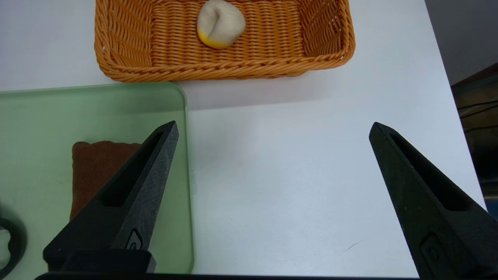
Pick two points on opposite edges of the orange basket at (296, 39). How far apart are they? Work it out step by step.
Real size ≈ 29.2 cm
Opposite edges: (95, 41), (354, 41)
Size in pixels = 354 - 95 = 259 px
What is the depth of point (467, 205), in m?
0.073
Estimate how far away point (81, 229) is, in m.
0.064
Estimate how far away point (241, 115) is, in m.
0.361
